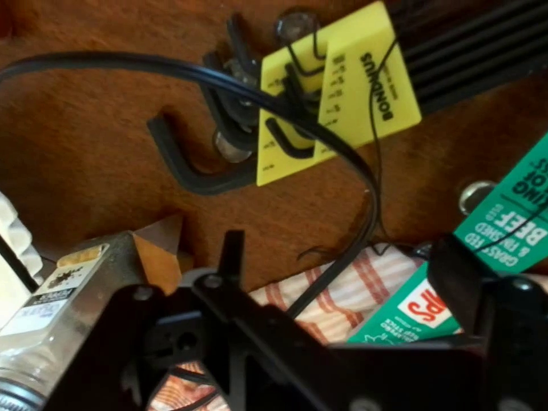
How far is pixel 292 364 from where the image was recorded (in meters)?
0.081

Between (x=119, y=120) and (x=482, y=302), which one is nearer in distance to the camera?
(x=482, y=302)

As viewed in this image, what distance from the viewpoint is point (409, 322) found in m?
0.206

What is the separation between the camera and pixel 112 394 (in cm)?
7.8

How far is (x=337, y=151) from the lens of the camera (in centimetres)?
16.2

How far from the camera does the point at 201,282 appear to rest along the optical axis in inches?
4.64

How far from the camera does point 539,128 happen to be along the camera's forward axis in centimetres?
17.6

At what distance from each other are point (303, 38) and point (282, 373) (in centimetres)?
11.8

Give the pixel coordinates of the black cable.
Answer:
[89, 59]

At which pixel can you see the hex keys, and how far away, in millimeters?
[210, 182], 195 millimeters

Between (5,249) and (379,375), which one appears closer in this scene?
(379,375)

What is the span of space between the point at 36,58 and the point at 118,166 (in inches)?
3.03

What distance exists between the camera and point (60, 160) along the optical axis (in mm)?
221

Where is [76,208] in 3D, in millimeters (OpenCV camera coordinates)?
(-114, 1, 238)

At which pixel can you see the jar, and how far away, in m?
(60, 299), 0.192 m

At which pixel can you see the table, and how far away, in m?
(78,160), 0.219 m

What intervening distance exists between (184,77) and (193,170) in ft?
0.201

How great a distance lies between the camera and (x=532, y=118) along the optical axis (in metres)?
0.174

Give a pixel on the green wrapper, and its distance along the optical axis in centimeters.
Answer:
(512, 211), 16.5 centimeters

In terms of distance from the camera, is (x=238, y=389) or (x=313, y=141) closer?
(x=238, y=389)

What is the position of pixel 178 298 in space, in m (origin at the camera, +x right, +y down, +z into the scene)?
(-0.027, 0.027, 0.118)

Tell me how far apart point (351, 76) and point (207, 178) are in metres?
0.081
